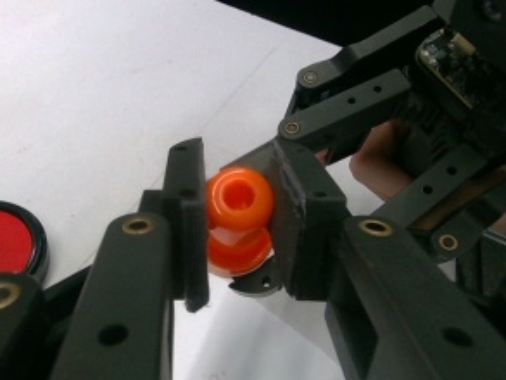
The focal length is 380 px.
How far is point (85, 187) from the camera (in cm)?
23.5
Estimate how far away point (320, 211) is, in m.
0.080
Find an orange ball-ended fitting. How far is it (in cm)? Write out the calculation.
Location: (239, 197)
Edges: (239, 168), (239, 273)
Apparent size = 273 - 168 = 105 px
True size: about 3.0 cm
Distance = focal length * true size / apparent size = 380 * 3.0 / 105 = 10.9 cm
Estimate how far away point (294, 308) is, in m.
0.206
